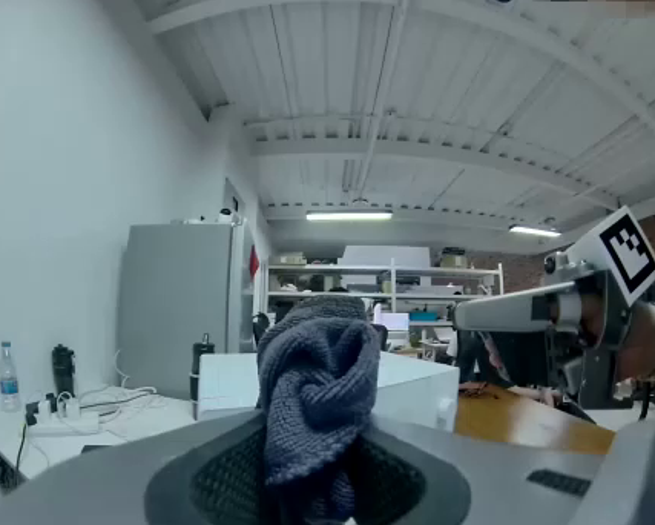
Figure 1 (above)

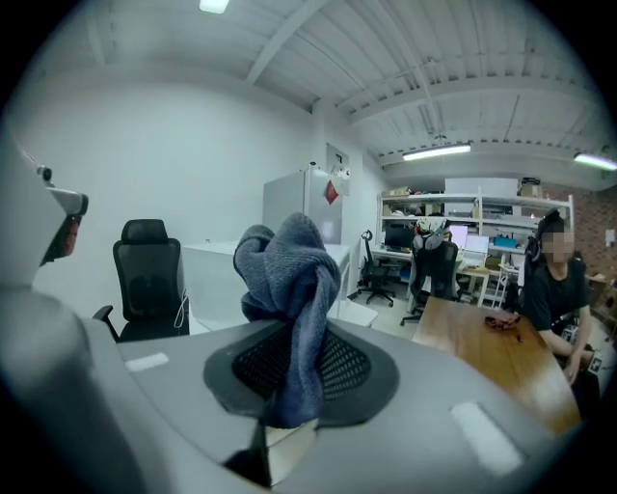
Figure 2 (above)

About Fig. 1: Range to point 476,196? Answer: Roughly 3.28 m
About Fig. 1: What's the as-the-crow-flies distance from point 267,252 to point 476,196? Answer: Roughly 3.41 m
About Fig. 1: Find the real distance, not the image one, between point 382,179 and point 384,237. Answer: Roughly 1.21 m
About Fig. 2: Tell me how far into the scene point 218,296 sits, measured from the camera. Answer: Roughly 0.31 m
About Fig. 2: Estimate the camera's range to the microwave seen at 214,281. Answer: Roughly 0.31 m
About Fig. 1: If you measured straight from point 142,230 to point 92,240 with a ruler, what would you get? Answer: Roughly 0.22 m
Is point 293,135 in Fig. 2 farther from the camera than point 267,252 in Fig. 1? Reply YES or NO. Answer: NO
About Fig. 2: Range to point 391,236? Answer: Roughly 2.61 m
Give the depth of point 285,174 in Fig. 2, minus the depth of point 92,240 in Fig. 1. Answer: 0.79 m
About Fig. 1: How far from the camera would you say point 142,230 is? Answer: Roughly 0.86 m
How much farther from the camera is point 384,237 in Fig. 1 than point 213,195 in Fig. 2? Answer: 2.98 m
